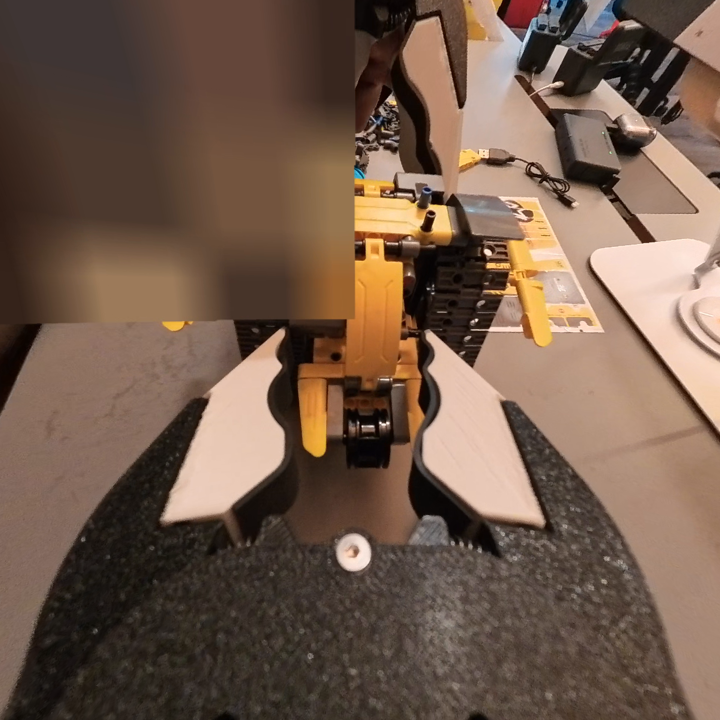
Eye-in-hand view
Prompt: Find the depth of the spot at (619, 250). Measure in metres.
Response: 0.326 meters.

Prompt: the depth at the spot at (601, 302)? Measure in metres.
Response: 0.293 meters.

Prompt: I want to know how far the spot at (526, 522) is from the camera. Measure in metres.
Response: 0.061 meters.

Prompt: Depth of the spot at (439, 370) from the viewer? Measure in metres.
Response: 0.104 meters.

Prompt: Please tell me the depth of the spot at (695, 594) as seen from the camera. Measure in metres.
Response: 0.183 meters.

